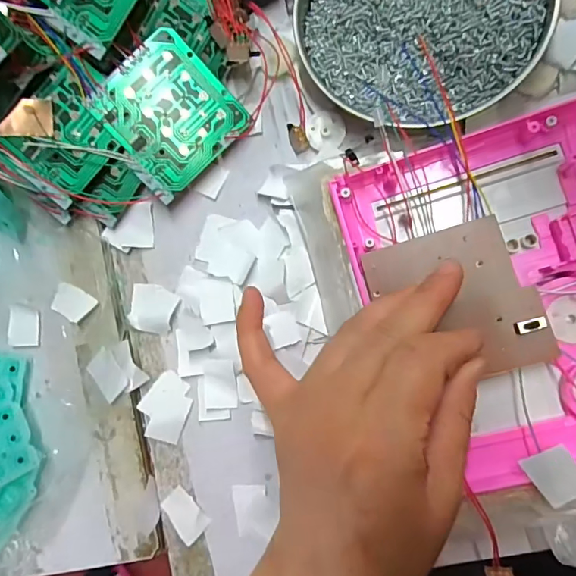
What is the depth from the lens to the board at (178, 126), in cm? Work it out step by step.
Opposite edges: (121, 64), (210, 164)
Actual size across the view ≈ 7.9 cm
Size in the image = √((210 − 121)² + (164 − 64)²) = 134 px
Focal length ≈ 480 px
Distance from the camera = focal length × actual size ÷ size in the image = 480 × 7.9 ÷ 134 = 28.3 cm
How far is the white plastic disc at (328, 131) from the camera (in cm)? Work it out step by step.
Opposite edges: (320, 111), (320, 151)
Actual size across the view ≈ 2.4 cm
Size in the image = 151 − 111 = 40 px
Distance from the camera = focal length × actual size ÷ size in the image = 480 × 2.4 ÷ 40 = 28.8 cm
